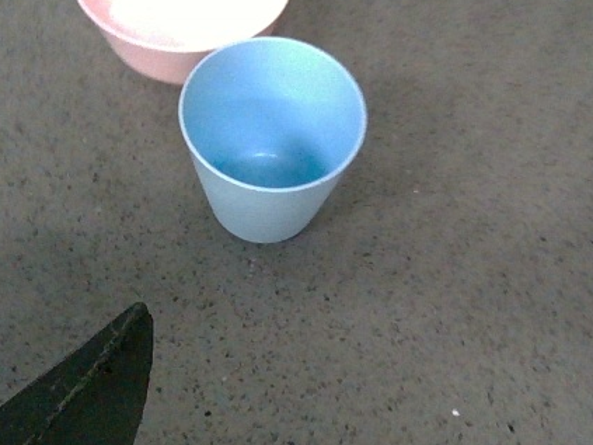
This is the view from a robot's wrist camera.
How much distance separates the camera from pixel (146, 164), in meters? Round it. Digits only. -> 0.31
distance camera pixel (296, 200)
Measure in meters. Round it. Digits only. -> 0.22
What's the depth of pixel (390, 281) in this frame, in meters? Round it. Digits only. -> 0.29
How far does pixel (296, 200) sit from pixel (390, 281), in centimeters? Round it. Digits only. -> 9
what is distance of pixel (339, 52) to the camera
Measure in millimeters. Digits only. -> 355
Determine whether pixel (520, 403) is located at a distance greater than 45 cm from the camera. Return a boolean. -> False
